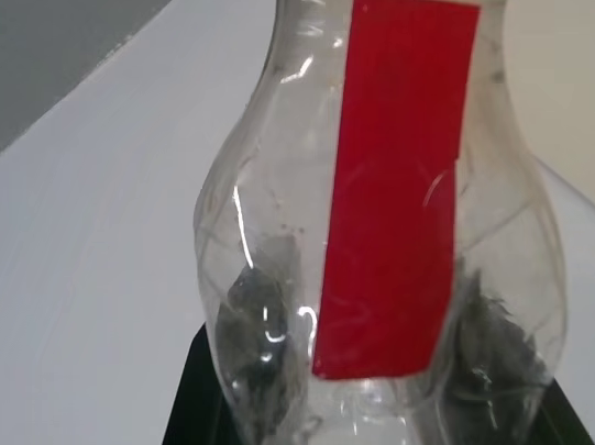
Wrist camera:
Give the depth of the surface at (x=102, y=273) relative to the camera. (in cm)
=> 43.4 cm.
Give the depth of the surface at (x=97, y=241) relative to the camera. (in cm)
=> 44.4 cm.
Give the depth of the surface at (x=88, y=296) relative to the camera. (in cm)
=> 43.1 cm.
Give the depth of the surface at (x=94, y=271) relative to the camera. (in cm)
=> 43.7 cm.
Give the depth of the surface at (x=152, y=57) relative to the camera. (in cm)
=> 50.2 cm.
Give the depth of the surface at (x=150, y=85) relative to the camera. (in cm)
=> 48.8 cm.
